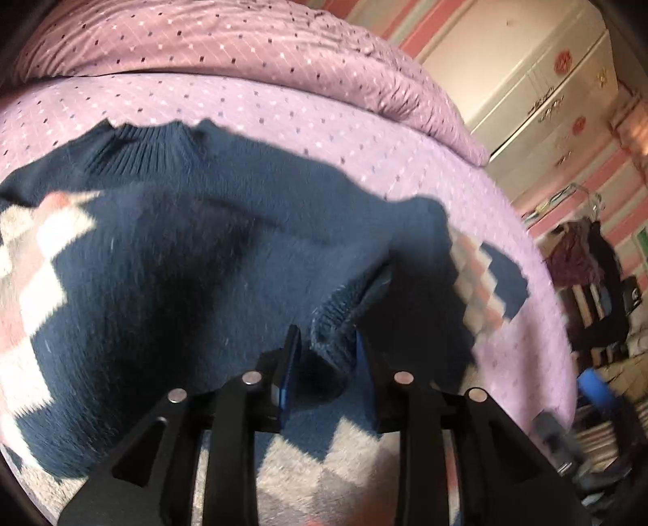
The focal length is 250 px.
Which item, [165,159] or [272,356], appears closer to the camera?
[272,356]

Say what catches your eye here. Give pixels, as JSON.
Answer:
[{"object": "rack", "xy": [587, 263]}]

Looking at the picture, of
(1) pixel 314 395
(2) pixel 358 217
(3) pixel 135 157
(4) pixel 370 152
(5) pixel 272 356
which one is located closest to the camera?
(5) pixel 272 356

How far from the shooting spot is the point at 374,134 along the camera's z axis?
1.331 ft

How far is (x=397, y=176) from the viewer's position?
356mm

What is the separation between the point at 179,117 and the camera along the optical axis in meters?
0.21

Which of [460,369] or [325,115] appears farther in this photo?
[325,115]

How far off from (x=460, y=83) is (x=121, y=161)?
1.47m

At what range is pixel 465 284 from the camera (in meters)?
0.28

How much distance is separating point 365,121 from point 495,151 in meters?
1.24

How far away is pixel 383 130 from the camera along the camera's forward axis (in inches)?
17.64

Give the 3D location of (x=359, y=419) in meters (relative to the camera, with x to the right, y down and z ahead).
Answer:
(0.023, 0.101, 0.140)

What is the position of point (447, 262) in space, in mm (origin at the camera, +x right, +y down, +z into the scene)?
(145, -4, 268)

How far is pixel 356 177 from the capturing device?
29.4 centimetres

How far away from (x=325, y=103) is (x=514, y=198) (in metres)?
2.08

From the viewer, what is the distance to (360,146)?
351 millimetres

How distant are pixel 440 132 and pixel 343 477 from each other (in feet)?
2.53

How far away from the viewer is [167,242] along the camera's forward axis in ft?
0.37
